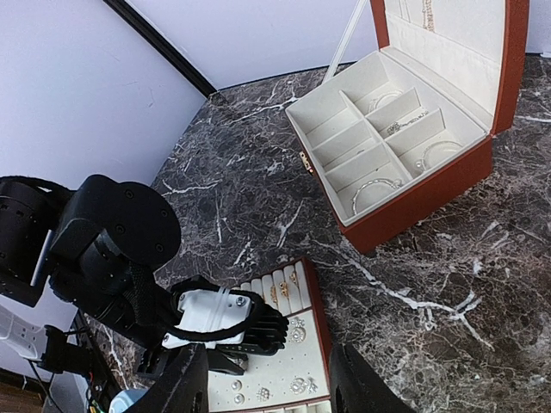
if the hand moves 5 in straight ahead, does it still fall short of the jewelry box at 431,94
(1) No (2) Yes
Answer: 2
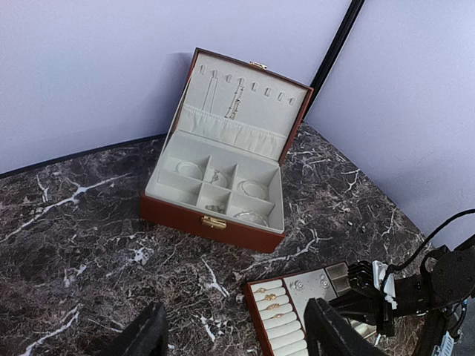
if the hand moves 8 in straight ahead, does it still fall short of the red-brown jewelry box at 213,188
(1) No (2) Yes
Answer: 2
